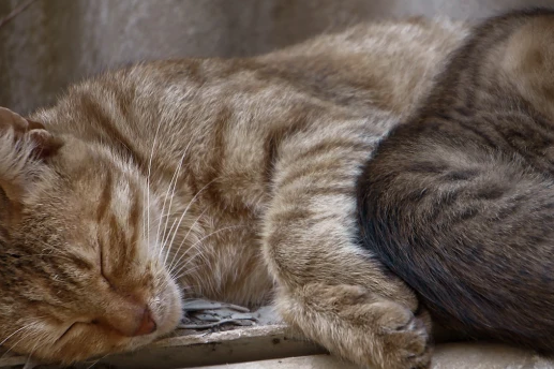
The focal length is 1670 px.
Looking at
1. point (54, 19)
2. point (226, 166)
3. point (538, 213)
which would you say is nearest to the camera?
point (538, 213)

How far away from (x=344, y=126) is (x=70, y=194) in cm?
127

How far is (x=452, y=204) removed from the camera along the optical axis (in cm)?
494

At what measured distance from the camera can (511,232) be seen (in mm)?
4696

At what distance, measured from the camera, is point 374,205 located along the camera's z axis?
513 cm

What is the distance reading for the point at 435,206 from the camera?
4.96 meters

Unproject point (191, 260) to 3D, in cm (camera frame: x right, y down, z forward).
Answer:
(-29, 25, 562)

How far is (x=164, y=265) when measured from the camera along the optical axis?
527 cm

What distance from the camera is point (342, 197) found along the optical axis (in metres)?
5.42

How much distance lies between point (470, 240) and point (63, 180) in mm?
1296

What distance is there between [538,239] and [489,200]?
1.09ft

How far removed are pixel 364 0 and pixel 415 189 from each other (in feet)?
12.8

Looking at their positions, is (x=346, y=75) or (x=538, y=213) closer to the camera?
(x=538, y=213)

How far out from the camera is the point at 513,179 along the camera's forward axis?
16.9 ft

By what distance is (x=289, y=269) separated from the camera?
16.6 feet

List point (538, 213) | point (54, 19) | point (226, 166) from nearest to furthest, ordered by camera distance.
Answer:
1. point (538, 213)
2. point (226, 166)
3. point (54, 19)

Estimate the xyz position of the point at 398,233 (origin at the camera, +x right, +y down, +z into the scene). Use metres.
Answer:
(0.36, 0.14, 4.93)

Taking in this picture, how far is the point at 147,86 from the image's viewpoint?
6115 millimetres

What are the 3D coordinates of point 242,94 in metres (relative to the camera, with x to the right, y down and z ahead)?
(-0.13, -0.33, 6.13)

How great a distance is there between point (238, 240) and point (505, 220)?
1.25 m

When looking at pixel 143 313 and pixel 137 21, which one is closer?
pixel 143 313

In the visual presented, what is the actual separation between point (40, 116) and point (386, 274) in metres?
1.76
